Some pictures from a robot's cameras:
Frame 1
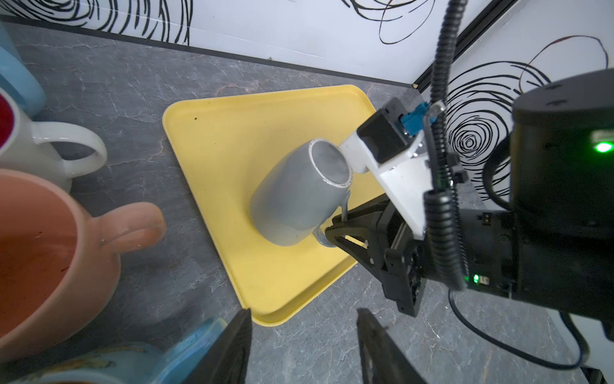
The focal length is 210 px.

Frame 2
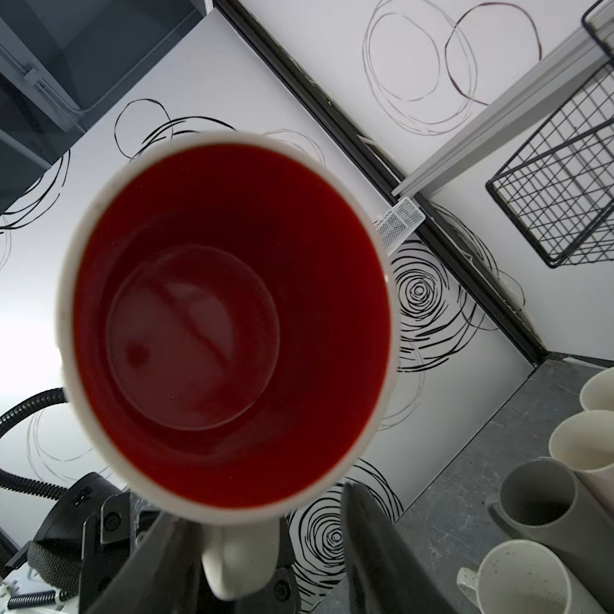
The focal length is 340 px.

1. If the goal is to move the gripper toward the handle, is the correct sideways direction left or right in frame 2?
right
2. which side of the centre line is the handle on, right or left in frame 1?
left
